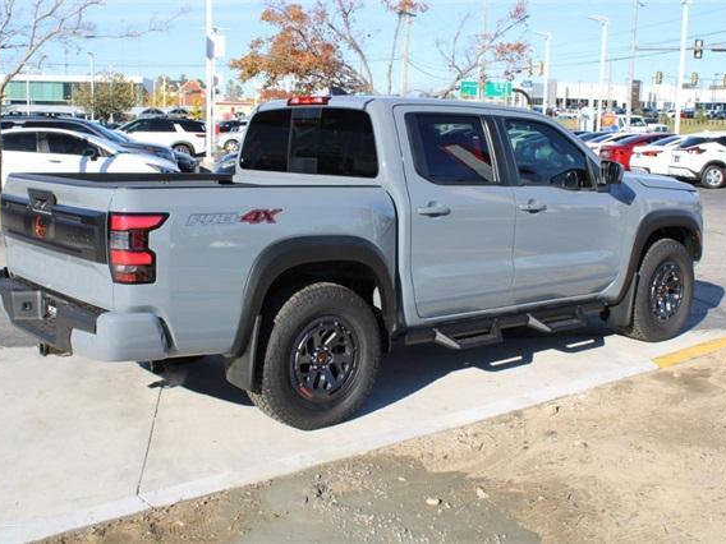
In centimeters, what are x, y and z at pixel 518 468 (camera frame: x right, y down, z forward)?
(83, 105, 440)

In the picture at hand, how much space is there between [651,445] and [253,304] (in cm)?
241

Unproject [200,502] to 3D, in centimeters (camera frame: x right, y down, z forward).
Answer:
(-78, 111, 392)

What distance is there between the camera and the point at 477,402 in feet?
17.7

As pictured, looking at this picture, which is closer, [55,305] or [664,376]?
[55,305]

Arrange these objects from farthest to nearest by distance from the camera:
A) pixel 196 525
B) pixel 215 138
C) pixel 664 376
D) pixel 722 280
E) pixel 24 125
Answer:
pixel 215 138
pixel 24 125
pixel 722 280
pixel 664 376
pixel 196 525

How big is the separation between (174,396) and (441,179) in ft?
7.31

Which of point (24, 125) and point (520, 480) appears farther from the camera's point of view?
point (24, 125)

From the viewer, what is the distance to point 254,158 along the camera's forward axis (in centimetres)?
608

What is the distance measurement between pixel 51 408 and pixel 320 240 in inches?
80.7

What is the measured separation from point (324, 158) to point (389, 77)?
21.7 m

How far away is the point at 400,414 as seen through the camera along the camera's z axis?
5160mm

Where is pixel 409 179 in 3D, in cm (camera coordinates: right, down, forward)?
(28, -56, 497)

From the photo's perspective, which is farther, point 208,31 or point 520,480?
point 208,31

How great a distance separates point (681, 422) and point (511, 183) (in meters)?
1.87

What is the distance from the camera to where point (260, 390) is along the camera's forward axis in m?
4.54

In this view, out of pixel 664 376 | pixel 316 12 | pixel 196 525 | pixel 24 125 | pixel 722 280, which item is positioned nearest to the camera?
pixel 196 525

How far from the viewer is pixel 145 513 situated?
380cm

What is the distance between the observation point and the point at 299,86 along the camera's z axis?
25.4m

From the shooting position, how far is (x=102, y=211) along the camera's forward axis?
12.9ft

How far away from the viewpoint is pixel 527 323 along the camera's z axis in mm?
5718

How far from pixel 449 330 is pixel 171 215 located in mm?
2085

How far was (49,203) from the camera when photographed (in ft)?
14.5
